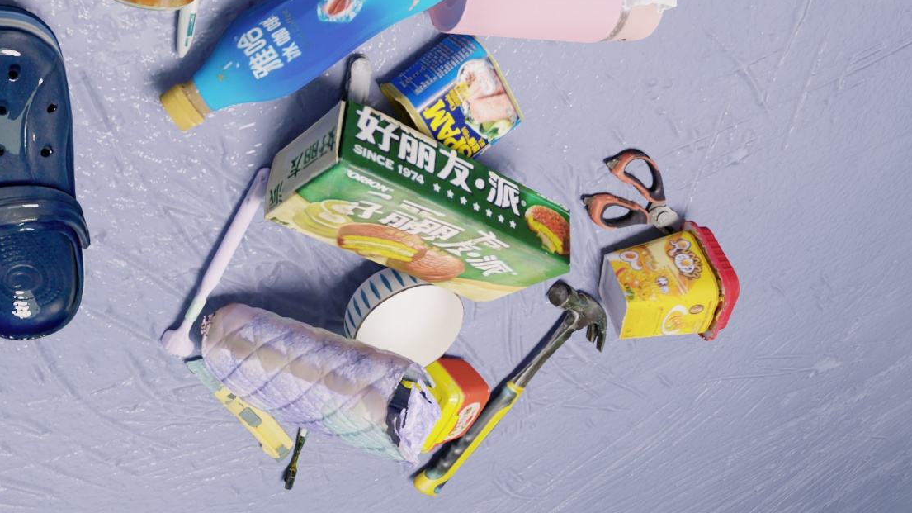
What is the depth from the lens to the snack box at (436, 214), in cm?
62.4
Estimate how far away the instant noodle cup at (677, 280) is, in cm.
86.5
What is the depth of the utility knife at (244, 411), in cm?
75.5
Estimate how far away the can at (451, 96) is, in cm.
63.1
